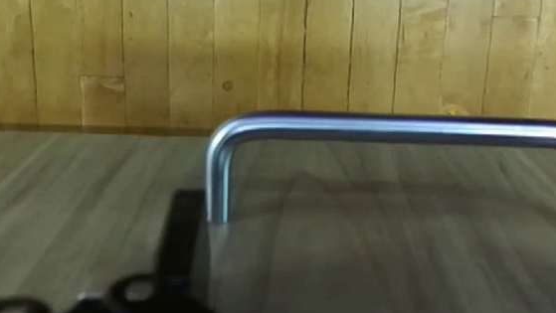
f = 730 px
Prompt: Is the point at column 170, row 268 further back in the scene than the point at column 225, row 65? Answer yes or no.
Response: no

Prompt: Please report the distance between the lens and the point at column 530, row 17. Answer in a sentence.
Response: It's roughly 873 millimeters from the lens.

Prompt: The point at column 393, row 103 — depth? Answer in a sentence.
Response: It's roughly 907 millimeters from the lens.

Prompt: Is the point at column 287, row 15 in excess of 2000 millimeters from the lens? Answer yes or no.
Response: no

